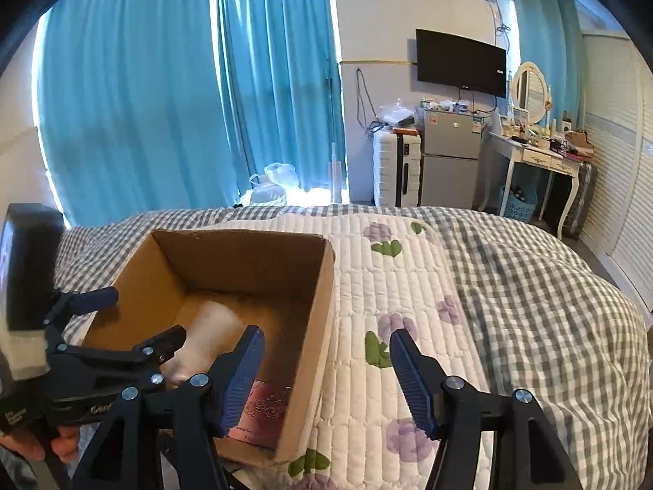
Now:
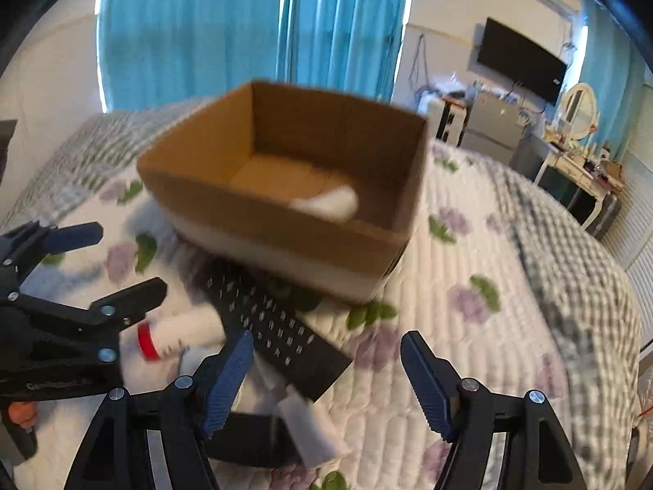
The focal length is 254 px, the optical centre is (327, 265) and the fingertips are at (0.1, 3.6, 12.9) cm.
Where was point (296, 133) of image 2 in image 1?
[214, 275]
